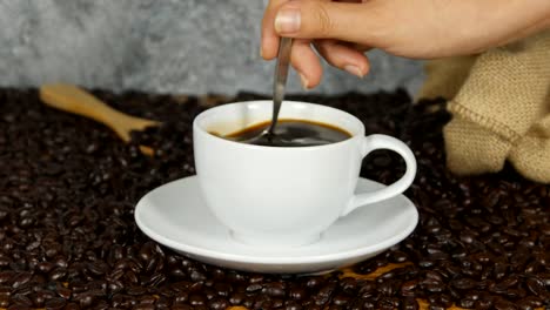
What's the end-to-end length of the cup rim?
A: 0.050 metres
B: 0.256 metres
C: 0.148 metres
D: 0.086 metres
D
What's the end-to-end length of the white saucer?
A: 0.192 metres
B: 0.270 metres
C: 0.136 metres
C
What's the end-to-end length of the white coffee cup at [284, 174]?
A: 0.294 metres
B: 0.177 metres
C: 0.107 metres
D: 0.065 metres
C
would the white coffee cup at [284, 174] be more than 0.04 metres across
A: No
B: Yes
B
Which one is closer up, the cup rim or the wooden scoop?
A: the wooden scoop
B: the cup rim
B
